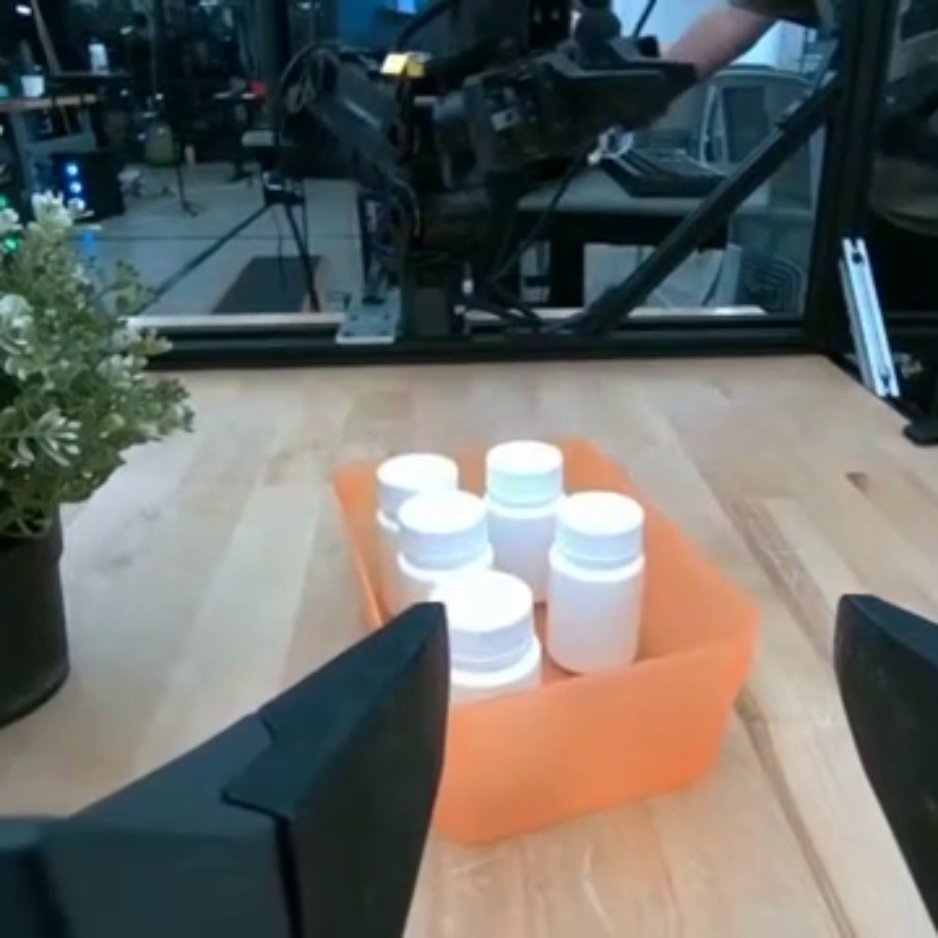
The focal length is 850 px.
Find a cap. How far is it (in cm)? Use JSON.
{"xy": [485, 597], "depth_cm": 28.8}
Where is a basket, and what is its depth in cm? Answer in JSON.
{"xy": [571, 746], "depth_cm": 27.1}
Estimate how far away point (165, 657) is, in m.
0.37
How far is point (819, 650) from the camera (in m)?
0.38
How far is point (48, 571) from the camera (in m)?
0.32
